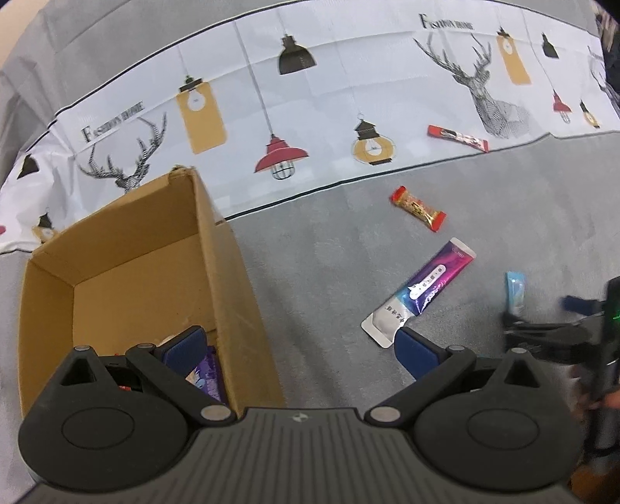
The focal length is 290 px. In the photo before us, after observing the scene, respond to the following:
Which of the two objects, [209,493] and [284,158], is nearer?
[209,493]

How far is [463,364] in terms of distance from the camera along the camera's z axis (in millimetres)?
79

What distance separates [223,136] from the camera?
0.407 meters

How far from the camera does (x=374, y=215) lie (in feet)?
1.151

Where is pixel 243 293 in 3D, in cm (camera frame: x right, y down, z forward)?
(-5.9, 3.3, 27.9)

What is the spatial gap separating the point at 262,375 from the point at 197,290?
0.445 feet

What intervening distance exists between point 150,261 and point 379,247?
0.959 ft

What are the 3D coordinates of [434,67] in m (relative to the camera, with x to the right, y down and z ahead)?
(0.215, -0.312, 0.358)

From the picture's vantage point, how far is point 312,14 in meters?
0.320

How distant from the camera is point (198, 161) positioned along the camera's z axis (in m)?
0.413

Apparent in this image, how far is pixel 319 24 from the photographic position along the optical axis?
33.0 cm

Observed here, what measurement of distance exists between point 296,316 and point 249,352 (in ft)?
0.328

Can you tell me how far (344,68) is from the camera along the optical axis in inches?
14.38

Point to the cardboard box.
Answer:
(229, 248)

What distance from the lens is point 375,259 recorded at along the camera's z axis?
326 mm

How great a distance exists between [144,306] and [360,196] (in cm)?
31.0

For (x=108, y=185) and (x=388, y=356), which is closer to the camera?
(x=388, y=356)
